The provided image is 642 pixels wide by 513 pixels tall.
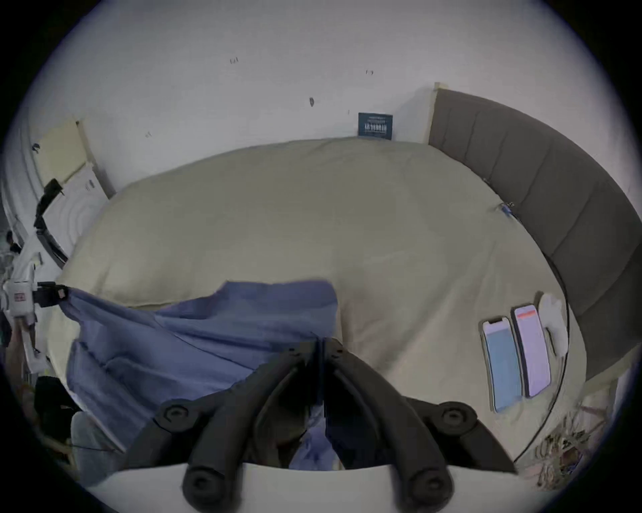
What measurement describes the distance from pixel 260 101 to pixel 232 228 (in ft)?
2.439

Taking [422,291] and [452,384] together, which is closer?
[452,384]

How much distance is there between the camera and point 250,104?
0.669 meters

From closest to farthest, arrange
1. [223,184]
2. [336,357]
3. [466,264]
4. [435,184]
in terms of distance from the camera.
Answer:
1. [336,357]
2. [466,264]
3. [435,184]
4. [223,184]

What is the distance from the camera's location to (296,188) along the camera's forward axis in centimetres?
44.5

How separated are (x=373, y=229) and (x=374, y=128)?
76.6 cm

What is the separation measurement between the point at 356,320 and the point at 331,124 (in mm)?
909

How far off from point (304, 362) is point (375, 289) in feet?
0.648

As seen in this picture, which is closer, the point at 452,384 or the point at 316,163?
the point at 452,384

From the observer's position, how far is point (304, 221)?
0.359 metres

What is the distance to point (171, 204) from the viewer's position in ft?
1.550

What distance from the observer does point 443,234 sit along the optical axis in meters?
0.312

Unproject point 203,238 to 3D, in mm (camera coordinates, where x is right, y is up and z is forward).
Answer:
(-246, 38, 348)

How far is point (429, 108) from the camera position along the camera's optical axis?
655 mm

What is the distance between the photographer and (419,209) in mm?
363

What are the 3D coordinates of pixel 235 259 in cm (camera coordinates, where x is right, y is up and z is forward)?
(-14.8, -0.4, 30.8)

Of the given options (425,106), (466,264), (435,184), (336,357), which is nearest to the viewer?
(336,357)

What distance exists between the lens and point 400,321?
226 mm

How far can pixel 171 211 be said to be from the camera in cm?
44.1

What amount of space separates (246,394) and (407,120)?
1116 mm

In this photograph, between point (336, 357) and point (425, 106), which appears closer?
point (336, 357)

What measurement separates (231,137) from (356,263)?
947mm

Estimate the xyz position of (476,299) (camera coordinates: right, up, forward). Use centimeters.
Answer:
(24.4, -6.7, 22.8)
